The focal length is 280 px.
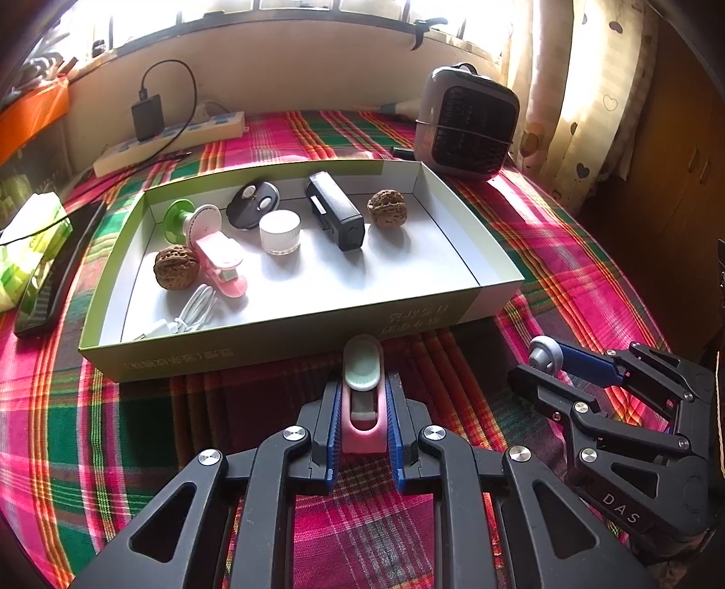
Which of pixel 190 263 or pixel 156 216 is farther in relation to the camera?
pixel 156 216

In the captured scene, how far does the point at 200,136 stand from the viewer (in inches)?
11.10

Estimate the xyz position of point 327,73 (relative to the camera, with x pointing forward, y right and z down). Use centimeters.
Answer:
(37.2, -6.1, -42.8)

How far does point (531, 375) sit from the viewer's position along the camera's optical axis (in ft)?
0.390

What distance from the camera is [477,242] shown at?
17.6 centimetres

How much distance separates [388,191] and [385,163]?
4.4cm

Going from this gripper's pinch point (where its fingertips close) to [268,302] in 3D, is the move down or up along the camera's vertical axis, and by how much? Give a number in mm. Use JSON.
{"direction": "up", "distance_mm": 38}

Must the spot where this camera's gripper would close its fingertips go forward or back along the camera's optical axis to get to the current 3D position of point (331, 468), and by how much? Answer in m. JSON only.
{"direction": "back", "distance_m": 0.061}

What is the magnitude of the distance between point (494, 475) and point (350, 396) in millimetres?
61

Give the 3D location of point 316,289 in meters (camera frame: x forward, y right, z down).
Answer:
(0.162, -0.026, -0.011)

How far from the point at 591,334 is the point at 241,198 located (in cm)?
30.1

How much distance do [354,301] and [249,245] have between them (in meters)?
0.082

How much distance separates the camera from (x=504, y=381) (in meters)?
0.142

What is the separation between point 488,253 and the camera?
6.62 inches

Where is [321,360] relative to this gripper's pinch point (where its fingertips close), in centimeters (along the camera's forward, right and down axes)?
(0.6, -2.0, -0.9)

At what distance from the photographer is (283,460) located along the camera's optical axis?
0.216 ft

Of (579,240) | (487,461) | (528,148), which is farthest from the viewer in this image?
(528,148)

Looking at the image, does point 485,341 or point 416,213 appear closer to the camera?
point 485,341

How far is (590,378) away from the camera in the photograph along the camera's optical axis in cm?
11.9

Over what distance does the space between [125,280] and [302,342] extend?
0.418 ft

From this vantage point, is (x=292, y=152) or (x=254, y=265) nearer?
(x=254, y=265)

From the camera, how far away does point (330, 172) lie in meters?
0.204

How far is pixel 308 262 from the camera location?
0.173m

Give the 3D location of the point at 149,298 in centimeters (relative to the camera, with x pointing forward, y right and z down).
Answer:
(13.8, -13.3, -0.6)

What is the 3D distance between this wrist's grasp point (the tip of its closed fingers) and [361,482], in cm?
4.8

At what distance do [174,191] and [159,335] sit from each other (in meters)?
0.127

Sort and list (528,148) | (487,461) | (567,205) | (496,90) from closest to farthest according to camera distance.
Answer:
(487,461)
(496,90)
(528,148)
(567,205)
